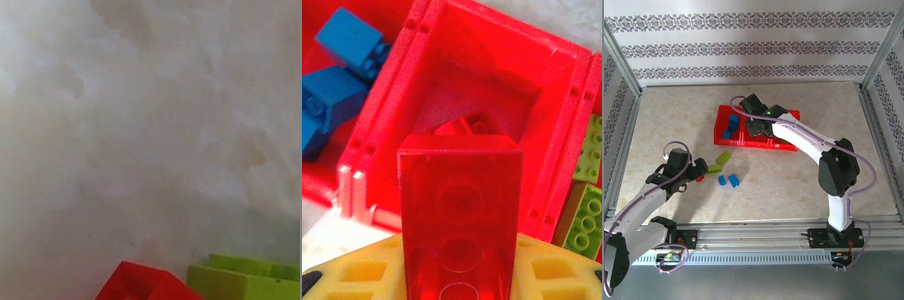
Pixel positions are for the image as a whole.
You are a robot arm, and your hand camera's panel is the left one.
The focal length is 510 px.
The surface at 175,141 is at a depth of 169 mm.
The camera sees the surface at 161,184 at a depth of 165 mm.
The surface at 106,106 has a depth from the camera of 160 mm.
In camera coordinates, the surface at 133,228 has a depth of 159 mm.
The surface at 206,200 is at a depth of 171 mm.
